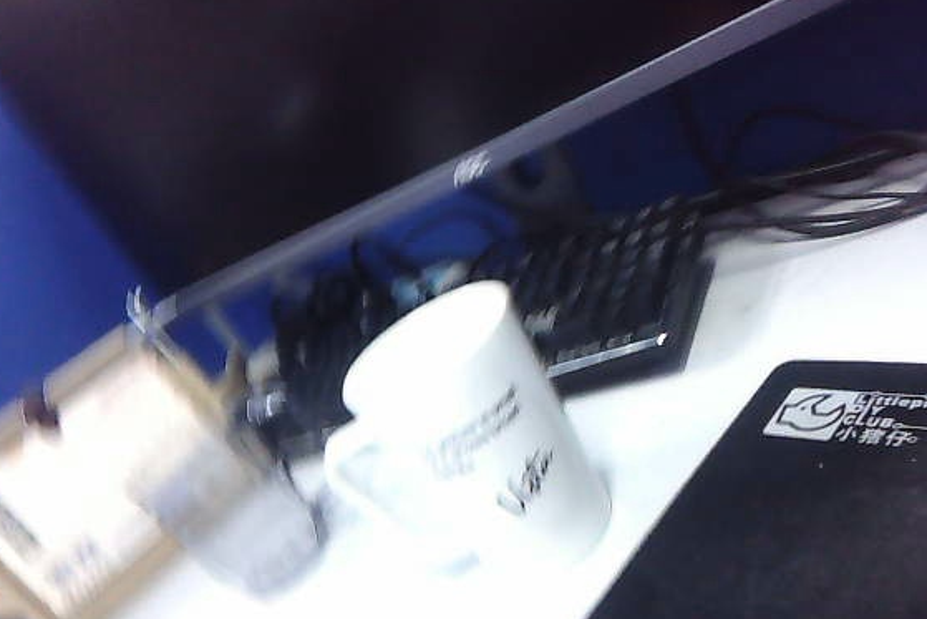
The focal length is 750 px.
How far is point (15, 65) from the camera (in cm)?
53.0
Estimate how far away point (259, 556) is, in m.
0.47
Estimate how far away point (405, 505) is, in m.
0.37
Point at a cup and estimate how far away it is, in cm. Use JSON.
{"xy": [451, 400], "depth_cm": 30.1}
